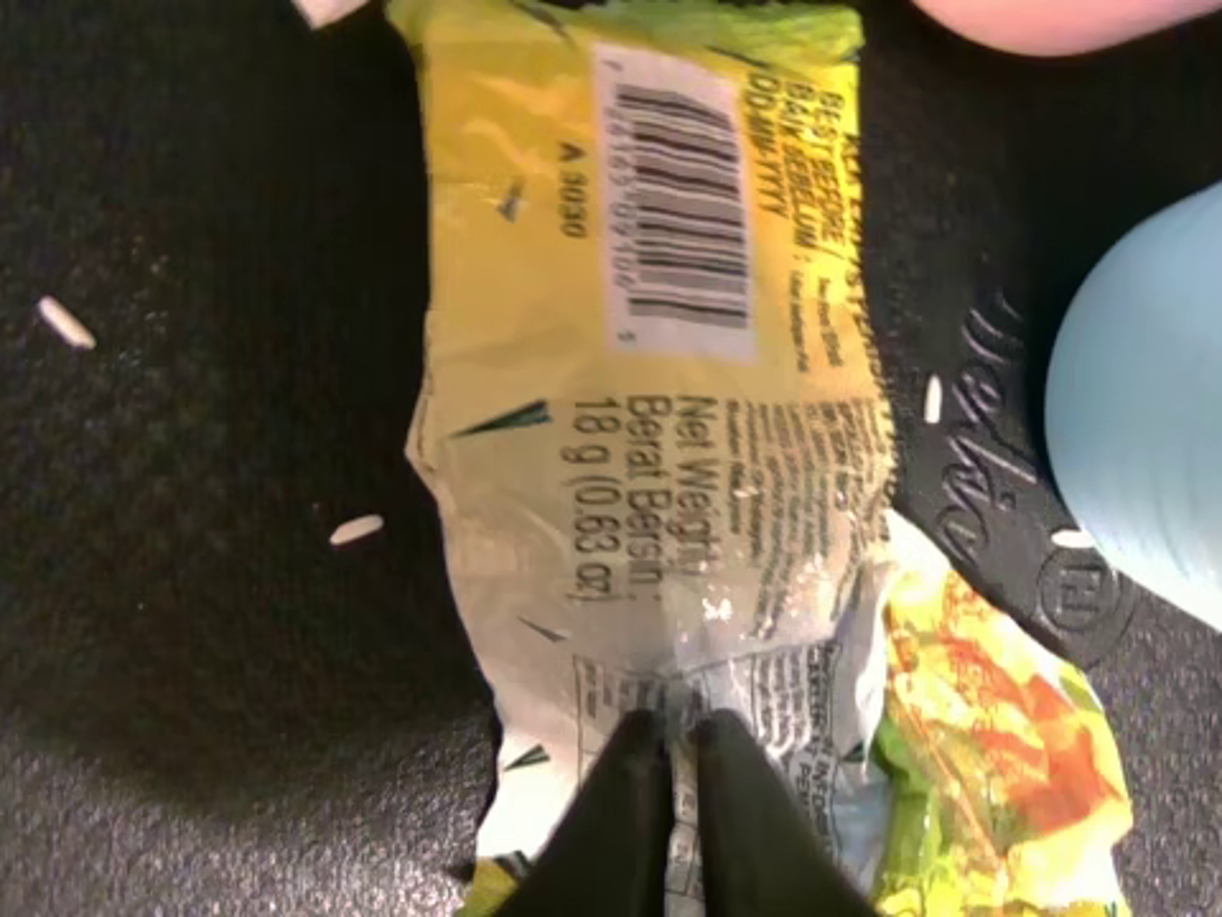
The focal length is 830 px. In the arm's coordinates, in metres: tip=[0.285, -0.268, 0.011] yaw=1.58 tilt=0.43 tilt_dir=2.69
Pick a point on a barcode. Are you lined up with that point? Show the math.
Barcode: at (668, 123)
Where the gripper would land: (650, 698)
Offset right in the image ≈ -0.002 m
Offset up in the image ≈ 0.069 m
Image right, in the arm's axes = (cos(yaw), sin(yaw)) = (cos(1.58), sin(1.58)) = (-0.009, 1.000)
Image up, in the arm's axes = (-sin(yaw), cos(yaw)) = (-1.000, -0.009)
Move = offset right * image right + offset up * image up = -0.002 * (-0.009, 1.000) + 0.069 * (-1.000, -0.009) = (-0.069, -0.003) m
Goal = tip + move = (0.285, -0.268) + (-0.069, -0.003) = (0.216, -0.271) m
Length of the move = sqrt((-0.069)^2 + (-0.003)^2) = 0.069 m
Lined up (within 0.02 m)? 0.069 >= 0.02, so no
